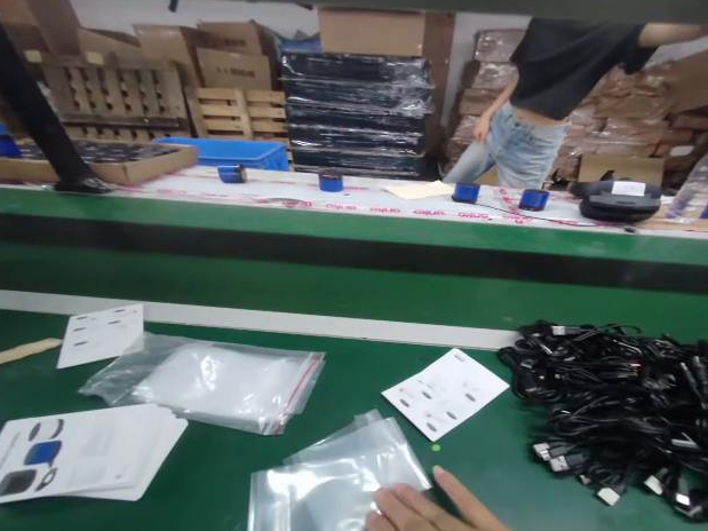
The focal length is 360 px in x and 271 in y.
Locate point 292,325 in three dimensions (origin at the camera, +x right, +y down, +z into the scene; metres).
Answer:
(-0.070, 0.093, 0.427)

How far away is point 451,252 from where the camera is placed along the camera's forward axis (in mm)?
593

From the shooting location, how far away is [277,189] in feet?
3.03

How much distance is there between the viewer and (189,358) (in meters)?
0.37

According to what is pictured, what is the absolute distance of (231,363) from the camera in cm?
35.6

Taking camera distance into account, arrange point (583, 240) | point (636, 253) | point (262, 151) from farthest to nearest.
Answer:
point (262, 151) → point (583, 240) → point (636, 253)

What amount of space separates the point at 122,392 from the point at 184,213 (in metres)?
0.52

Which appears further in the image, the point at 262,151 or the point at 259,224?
the point at 262,151

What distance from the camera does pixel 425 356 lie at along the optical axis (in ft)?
1.21

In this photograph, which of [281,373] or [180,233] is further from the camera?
[180,233]

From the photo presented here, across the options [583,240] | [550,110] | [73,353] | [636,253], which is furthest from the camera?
[550,110]

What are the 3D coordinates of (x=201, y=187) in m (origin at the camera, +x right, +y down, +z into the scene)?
(-0.358, -0.245, 0.945)

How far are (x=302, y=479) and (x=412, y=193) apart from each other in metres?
0.81

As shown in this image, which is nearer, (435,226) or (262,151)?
(435,226)

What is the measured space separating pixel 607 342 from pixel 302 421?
32.1 cm

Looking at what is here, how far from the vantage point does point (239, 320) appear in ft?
1.45

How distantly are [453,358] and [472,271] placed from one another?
0.792 ft

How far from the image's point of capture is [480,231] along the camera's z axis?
2.269 ft

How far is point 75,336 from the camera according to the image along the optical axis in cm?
43.3

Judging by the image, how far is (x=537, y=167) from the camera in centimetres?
138.1

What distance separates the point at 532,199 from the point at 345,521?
825 mm

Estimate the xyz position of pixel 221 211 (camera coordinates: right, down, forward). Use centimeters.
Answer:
(-26.0, -14.2, 77.9)

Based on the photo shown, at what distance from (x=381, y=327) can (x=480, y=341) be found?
11.6cm
